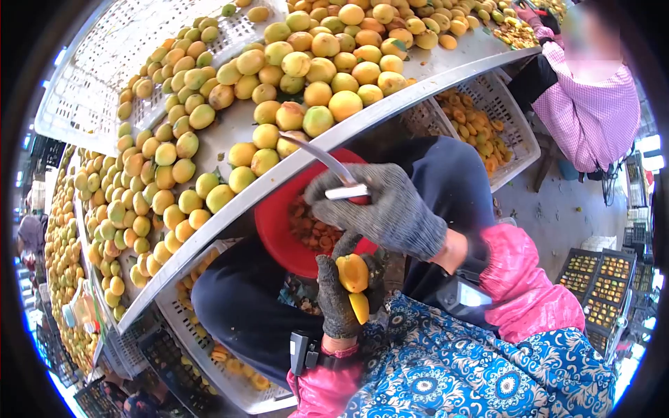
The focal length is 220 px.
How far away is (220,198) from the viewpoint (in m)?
0.29

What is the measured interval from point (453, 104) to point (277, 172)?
0.71 m

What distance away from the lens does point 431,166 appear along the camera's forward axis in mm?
277

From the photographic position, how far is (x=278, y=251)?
0.49 metres

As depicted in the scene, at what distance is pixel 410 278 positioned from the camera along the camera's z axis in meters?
0.36

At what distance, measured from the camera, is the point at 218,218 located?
27.1cm

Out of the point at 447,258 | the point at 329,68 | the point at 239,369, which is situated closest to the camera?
the point at 447,258

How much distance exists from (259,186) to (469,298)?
0.28m

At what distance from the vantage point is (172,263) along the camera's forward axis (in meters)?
0.27

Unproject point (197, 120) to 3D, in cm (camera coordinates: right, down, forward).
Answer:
(-26.3, -18.4, 29.0)

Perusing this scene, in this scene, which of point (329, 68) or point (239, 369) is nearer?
point (329, 68)

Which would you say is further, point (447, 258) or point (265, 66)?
point (265, 66)

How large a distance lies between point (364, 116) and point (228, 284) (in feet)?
1.00

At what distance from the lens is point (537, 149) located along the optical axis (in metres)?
0.45

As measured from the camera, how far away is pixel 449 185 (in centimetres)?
25.9

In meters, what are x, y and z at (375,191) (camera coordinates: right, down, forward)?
(0.028, -0.026, 0.180)

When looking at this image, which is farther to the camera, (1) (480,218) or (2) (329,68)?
(2) (329,68)

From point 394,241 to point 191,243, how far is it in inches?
11.61

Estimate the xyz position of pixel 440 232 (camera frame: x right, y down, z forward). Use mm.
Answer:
(93, 9, 190)

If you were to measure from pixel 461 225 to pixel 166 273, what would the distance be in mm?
474

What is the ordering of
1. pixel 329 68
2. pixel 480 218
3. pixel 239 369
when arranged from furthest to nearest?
pixel 239 369 > pixel 329 68 > pixel 480 218

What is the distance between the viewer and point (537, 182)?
0.69 meters

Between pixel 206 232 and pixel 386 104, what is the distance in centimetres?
32.4
